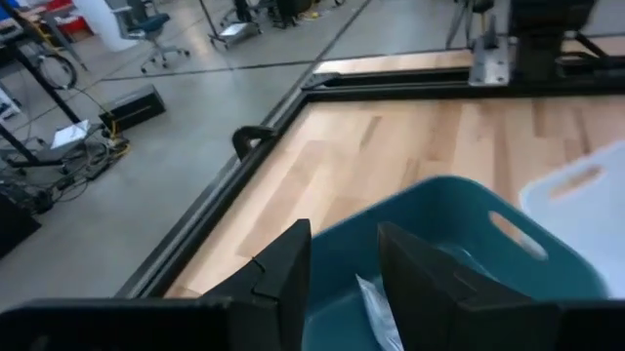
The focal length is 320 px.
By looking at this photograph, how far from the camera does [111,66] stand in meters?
4.27

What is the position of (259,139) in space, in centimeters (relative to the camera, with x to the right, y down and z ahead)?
(-9.1, -6.3, 51.6)

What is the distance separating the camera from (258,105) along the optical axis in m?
2.54

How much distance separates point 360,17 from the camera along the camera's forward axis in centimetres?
356.4

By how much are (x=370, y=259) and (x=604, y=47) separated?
496mm

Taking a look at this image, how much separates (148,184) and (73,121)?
1.47 metres

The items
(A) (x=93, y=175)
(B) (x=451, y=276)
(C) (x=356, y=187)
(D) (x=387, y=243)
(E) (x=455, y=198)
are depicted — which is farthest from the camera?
(A) (x=93, y=175)

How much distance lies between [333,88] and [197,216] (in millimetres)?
331

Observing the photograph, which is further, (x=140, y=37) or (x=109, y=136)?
(x=140, y=37)

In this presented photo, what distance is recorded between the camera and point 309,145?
19.38 inches

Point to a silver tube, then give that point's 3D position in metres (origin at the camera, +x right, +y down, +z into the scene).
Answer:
[380,311], at (0.054, 0.110, 0.261)

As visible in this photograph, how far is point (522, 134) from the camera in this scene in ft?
1.29

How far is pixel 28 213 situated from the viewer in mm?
1993

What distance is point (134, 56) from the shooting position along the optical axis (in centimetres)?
441.7

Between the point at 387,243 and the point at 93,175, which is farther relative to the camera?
the point at 93,175

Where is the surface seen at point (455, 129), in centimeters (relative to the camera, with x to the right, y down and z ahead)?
(19.3, -6.8, 43.3)

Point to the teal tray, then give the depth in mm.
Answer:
[459,209], 272 mm

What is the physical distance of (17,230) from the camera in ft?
6.37

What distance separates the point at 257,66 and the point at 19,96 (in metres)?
3.11
